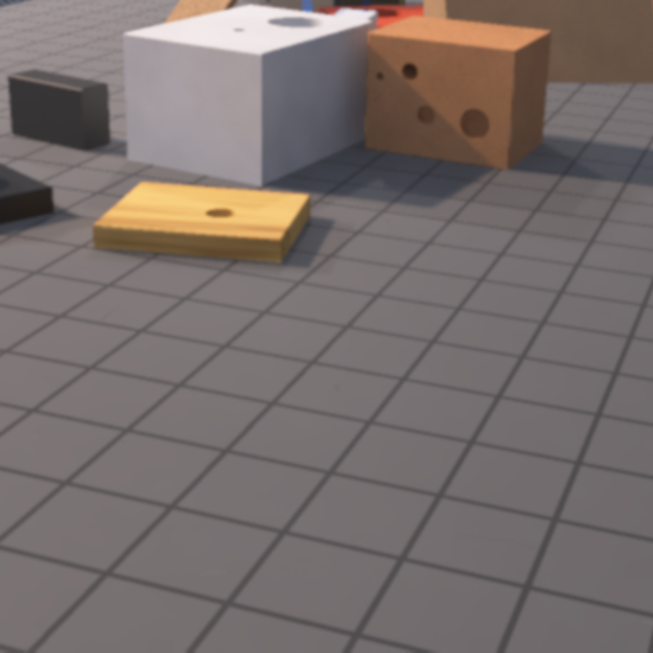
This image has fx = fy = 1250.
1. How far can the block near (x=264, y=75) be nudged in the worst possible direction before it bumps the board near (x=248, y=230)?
About 1.4 inches.
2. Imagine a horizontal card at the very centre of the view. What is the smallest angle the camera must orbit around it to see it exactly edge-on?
About 24 degrees.
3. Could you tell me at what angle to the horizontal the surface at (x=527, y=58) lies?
About 90 degrees.
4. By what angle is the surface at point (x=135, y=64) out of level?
About 90 degrees.
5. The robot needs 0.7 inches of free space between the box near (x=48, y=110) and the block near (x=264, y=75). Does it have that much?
Yes.
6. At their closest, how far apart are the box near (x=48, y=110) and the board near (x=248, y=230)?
About 3.4 inches.
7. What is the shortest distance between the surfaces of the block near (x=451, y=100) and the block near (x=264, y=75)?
About 0.3 inches.
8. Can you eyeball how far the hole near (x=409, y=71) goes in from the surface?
About 0.5 inches.
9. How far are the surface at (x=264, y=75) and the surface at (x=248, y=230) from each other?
About 3.9 inches.
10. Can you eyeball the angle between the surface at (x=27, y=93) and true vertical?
About 0 degrees.
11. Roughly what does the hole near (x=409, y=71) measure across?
About 0.3 inches.
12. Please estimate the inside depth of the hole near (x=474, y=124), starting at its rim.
About 0.3 inches.
